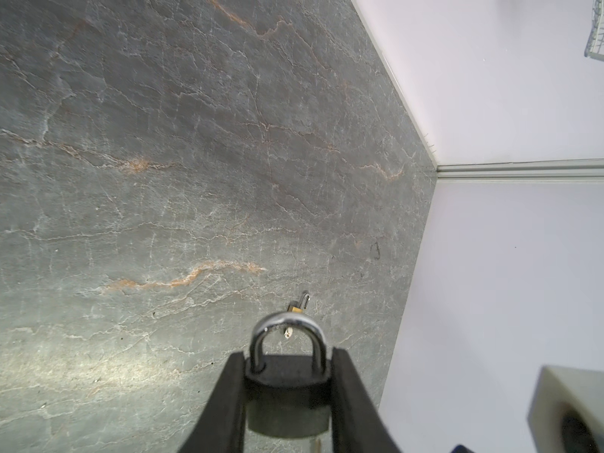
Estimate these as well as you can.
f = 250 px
Need to know if the spot at column 568, row 218 is further from the camera than the spot at column 560, row 34. (Y/N) -> Y
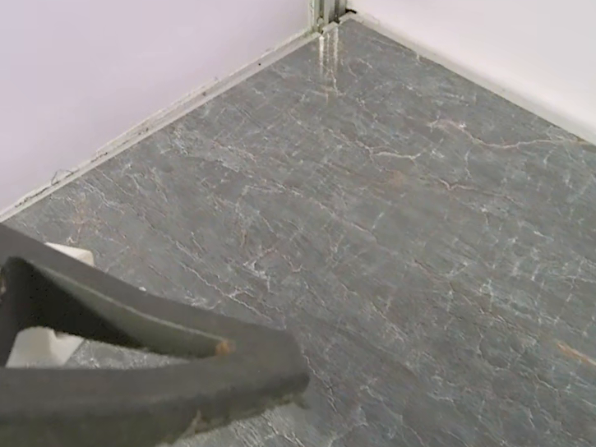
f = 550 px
Need to know if the spot at column 288, row 203 is further from the camera than the spot at column 443, row 377. (Y/N) -> Y
